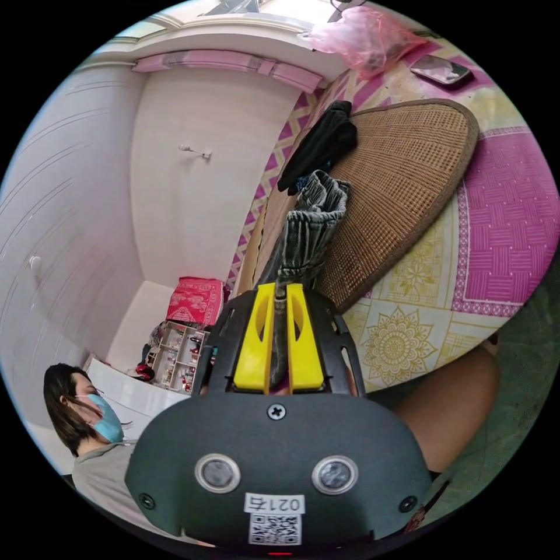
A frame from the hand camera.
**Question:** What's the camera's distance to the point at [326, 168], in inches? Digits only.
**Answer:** 23.6

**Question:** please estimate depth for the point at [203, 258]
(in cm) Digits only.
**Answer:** 346.7

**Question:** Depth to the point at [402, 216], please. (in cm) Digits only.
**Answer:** 24.4

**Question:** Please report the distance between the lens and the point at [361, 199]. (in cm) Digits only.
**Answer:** 37.1

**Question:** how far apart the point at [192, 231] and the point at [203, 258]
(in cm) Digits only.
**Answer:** 71.9

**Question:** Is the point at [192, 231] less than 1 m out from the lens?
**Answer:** No

